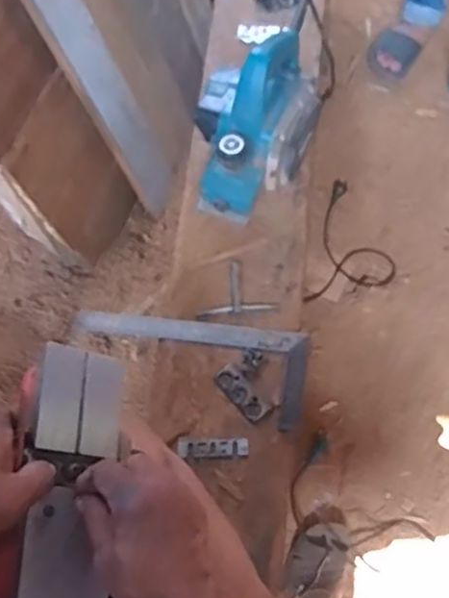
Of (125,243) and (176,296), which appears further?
(125,243)

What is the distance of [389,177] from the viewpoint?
5.644 feet

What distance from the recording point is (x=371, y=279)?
1585 millimetres

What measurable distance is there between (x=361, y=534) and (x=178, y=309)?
0.730 metres

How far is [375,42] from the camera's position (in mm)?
1865

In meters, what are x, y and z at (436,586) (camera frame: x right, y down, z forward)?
(0.425, 0.577, 1.296)

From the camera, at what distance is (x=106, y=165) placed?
4.554 feet

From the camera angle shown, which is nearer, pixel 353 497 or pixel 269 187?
pixel 269 187

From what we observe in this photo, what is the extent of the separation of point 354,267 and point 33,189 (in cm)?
74.4

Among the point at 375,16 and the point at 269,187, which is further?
the point at 375,16

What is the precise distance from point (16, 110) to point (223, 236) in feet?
1.858

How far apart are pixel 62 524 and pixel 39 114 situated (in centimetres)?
89.9

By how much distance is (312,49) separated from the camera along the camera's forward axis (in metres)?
1.070

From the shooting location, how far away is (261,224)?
921mm

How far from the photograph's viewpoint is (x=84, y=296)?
1.305 m

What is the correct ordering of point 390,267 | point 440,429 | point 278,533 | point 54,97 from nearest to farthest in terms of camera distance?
point 278,533
point 54,97
point 440,429
point 390,267

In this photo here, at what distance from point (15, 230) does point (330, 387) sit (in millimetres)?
730

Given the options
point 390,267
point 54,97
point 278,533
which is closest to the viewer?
point 278,533

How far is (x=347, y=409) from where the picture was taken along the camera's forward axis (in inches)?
56.91

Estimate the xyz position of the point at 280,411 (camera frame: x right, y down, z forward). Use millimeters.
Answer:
(66, 135, 791)

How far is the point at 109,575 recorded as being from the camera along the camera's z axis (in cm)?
47.2

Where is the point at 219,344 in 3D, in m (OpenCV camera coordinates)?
(-0.005, 0.058, 0.836)

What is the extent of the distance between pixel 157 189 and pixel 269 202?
0.671 m
